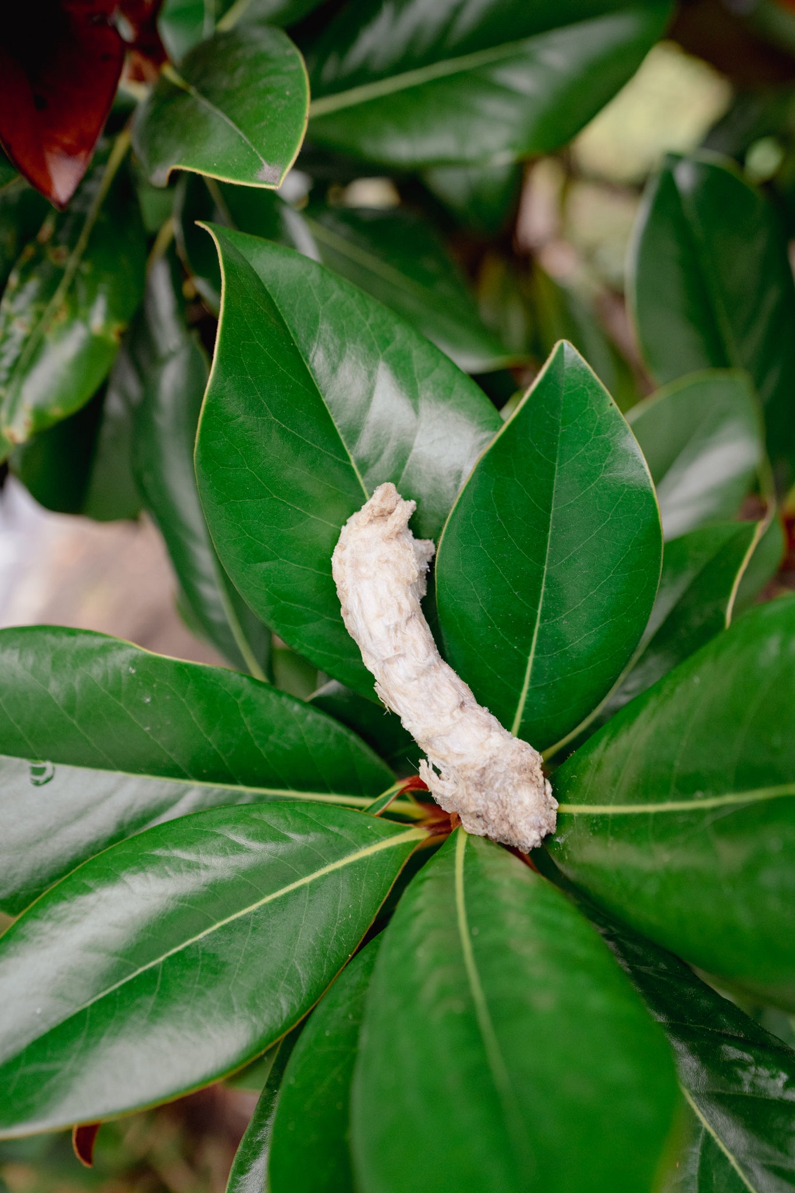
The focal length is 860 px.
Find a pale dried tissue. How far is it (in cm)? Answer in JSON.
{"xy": [431, 684], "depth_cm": 21.0}
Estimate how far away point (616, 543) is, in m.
0.201
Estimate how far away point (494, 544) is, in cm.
20.3
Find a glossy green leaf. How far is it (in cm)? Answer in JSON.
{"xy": [321, 436], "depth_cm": 21.6}
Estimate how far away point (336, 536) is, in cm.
22.0
